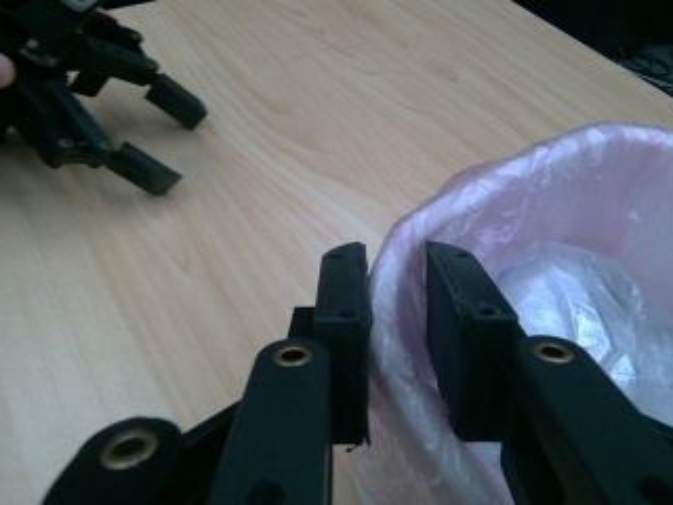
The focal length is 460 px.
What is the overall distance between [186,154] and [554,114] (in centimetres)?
31.4

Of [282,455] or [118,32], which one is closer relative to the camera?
[282,455]

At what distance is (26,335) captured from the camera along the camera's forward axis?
246mm

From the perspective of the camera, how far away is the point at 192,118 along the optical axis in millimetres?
343

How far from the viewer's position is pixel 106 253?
11.04 inches

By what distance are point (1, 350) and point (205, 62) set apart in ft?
0.921

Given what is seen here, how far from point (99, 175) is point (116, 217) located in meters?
0.042

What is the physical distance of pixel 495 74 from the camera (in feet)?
1.411

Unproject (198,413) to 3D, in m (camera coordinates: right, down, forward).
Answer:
(-0.068, 0.080, 0.228)

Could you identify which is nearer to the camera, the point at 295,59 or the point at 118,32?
the point at 118,32

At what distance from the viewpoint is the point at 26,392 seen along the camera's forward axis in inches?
8.98

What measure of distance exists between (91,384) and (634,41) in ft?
6.866

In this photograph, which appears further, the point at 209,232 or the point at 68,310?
the point at 209,232

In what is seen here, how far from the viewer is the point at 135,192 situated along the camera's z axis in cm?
31.1

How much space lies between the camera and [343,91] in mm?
395

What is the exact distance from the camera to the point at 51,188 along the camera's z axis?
1.011ft

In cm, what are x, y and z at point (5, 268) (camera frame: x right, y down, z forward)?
(-19.1, 0.9, 26.9)

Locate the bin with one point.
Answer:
[648,211]
